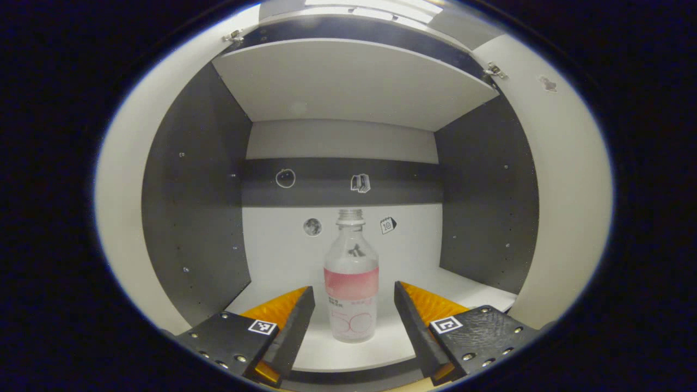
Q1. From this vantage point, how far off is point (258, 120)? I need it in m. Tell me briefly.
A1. The camera sees point (258, 120) at a depth of 0.383 m.

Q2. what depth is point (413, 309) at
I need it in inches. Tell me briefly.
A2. The range from the camera to point (413, 309) is 3.8 in.

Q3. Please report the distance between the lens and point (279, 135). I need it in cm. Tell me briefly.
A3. The estimated depth of point (279, 135) from the camera is 39.3 cm.

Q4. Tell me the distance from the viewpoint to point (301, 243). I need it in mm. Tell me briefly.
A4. Seen from the camera, point (301, 243) lies at a depth of 382 mm.

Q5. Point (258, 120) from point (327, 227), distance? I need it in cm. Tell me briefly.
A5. As the crow flies, point (258, 120) to point (327, 227) is 37.1 cm.

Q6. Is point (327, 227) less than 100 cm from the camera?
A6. yes

